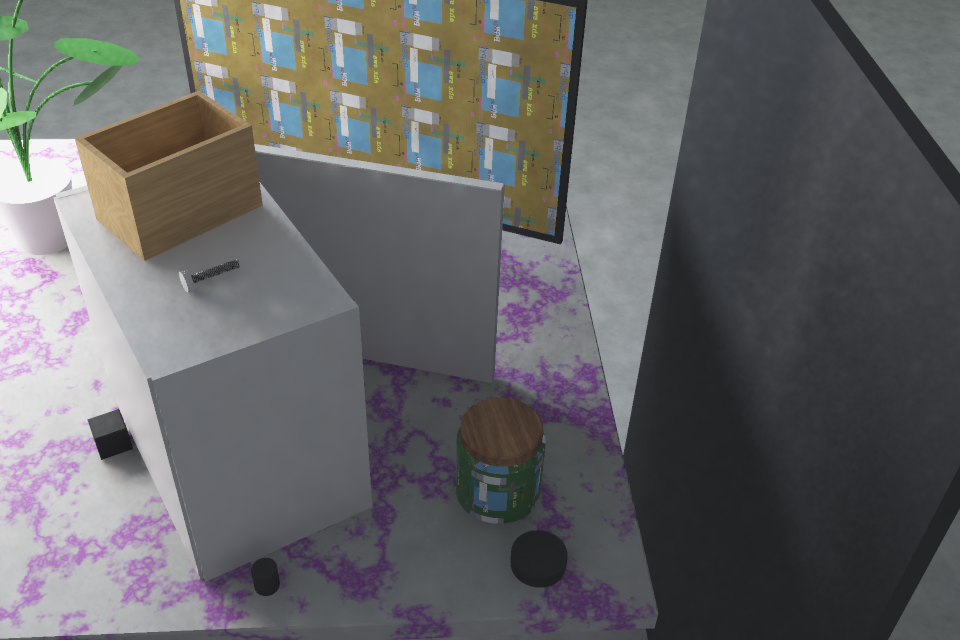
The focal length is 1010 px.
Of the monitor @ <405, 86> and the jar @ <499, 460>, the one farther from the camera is the monitor.
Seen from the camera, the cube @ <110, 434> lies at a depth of 41.4 inches.
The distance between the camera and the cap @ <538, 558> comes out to 38.2 inches.
